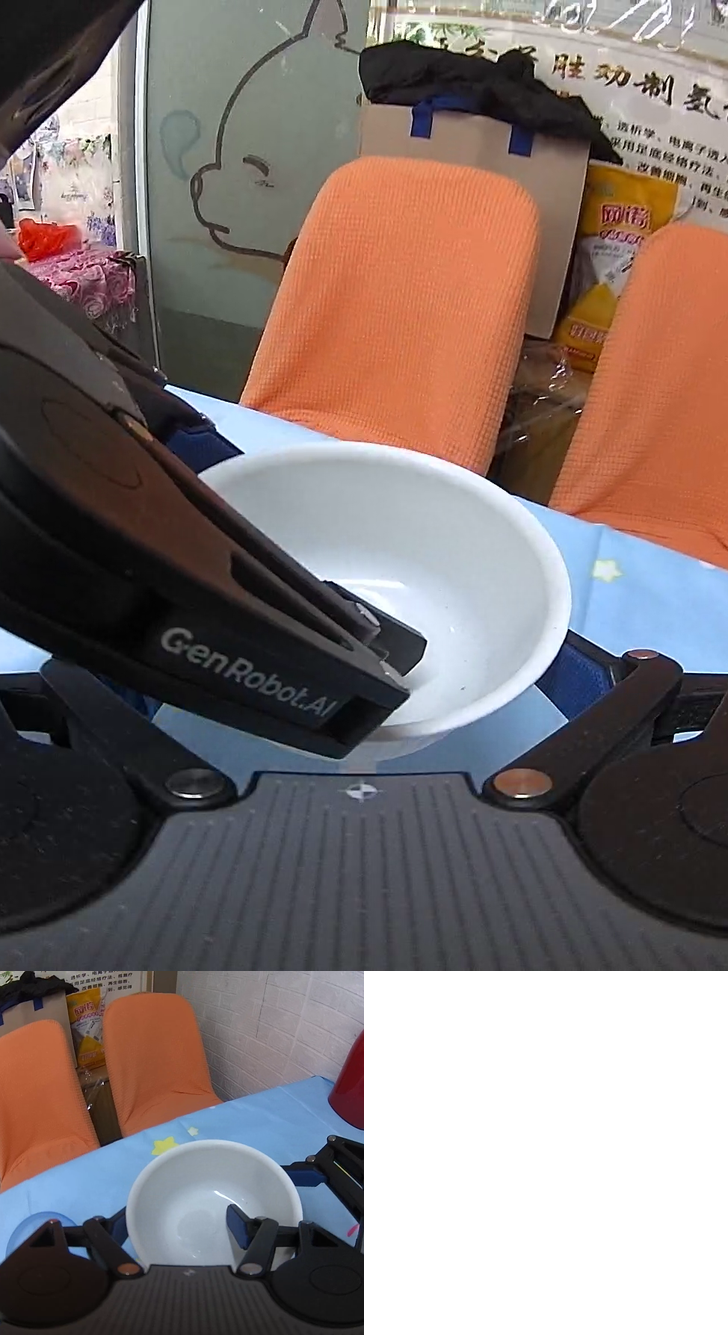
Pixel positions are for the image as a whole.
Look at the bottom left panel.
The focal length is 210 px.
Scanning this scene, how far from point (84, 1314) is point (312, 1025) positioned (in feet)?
2.276

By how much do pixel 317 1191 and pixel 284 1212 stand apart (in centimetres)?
17.0

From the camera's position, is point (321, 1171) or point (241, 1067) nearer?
point (321, 1171)

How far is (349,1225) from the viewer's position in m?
0.204

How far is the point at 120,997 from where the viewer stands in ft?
2.638

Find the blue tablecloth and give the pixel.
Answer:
[255,1122]

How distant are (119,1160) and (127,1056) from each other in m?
0.472

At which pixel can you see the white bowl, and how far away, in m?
[213,1204], 0.158 m

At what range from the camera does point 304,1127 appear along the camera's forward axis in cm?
32.9

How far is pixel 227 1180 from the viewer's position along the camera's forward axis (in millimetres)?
160

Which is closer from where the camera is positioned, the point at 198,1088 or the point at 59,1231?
the point at 59,1231

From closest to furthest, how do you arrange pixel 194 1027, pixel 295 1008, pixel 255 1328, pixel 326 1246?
pixel 255 1328 → pixel 326 1246 → pixel 295 1008 → pixel 194 1027

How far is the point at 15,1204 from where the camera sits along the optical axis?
205 mm

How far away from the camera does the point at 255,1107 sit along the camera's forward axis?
35.5cm

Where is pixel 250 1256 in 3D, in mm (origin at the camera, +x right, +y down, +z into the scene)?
(24, 37, 65)

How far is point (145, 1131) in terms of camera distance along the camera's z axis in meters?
0.301

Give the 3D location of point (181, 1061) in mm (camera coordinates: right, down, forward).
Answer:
(-3, -333, 709)

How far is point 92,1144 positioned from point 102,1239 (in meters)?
0.583

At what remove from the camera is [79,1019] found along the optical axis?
701mm
